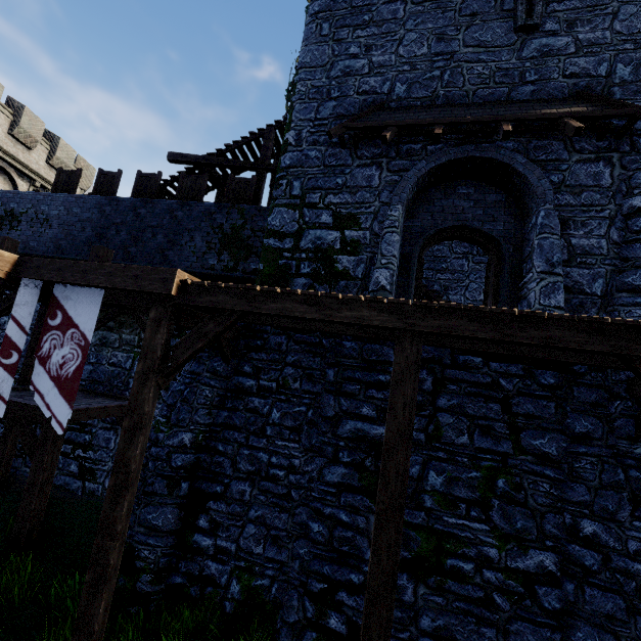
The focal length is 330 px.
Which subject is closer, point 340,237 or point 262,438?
point 262,438

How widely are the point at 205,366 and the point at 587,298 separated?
7963 mm

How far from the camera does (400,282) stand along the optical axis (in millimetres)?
8207

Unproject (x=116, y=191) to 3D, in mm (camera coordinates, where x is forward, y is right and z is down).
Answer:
(13483, -8431, -5334)

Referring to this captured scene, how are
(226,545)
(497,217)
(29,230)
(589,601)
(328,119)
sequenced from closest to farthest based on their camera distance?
(589,601)
(226,545)
(497,217)
(328,119)
(29,230)

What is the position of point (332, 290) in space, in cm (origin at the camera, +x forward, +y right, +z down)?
(777, 30, -71)

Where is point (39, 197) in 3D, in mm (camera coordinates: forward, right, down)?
(12821, -11029, -4831)

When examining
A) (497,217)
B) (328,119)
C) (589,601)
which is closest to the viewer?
(589,601)

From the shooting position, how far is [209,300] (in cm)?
522

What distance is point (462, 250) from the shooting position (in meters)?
15.0

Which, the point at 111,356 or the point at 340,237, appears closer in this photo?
the point at 340,237

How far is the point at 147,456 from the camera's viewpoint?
22.1 feet

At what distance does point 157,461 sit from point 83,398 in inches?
201

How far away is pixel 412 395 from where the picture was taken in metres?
4.25

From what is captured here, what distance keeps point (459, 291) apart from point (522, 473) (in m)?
10.2

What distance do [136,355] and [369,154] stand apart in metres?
9.93

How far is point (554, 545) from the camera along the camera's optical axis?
5.31 m

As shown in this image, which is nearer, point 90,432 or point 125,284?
point 125,284

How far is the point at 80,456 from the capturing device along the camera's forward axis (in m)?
11.2

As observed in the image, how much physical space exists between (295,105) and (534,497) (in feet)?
34.6

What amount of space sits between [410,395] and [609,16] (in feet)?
32.6

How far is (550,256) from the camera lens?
257 inches

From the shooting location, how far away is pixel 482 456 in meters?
5.87
